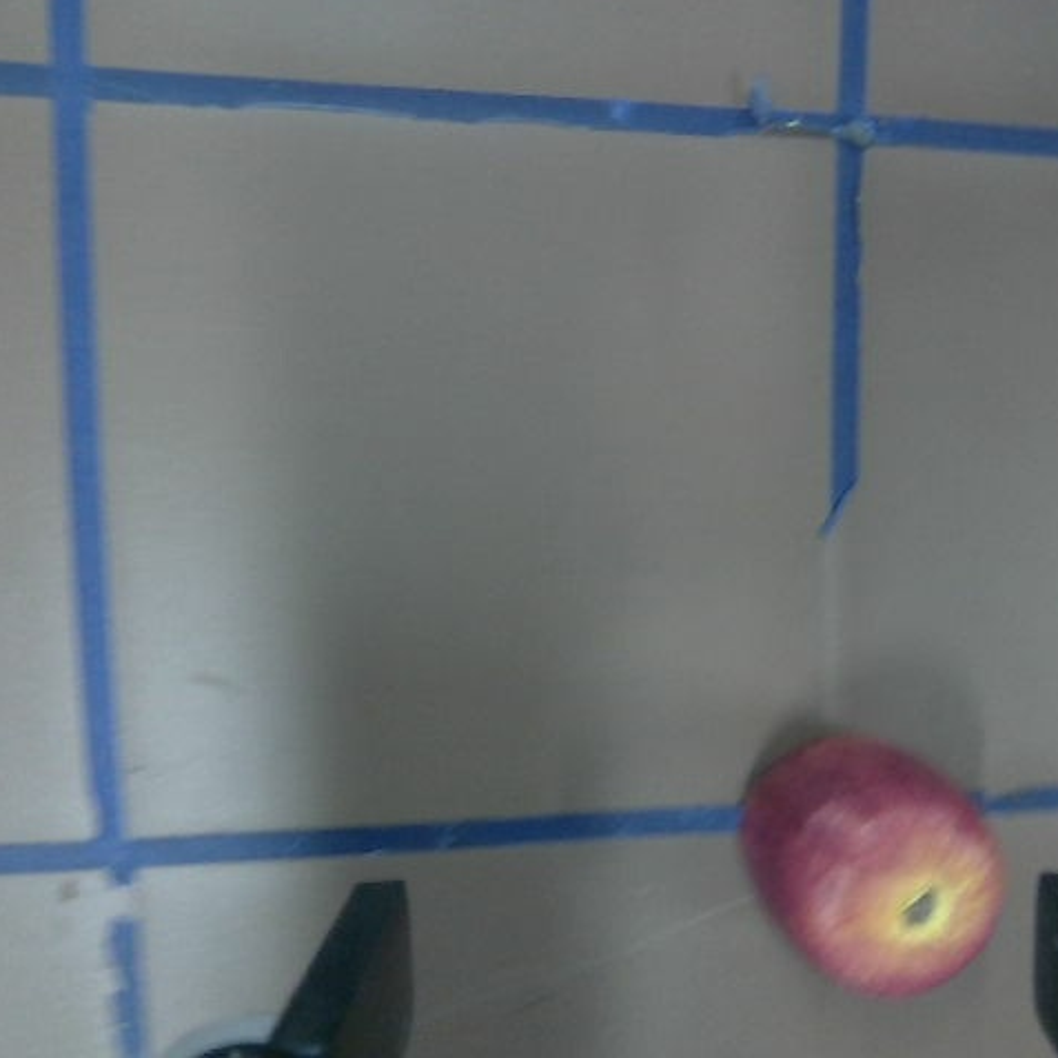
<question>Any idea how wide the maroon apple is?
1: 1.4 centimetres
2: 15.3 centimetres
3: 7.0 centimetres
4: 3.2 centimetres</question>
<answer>3: 7.0 centimetres</answer>
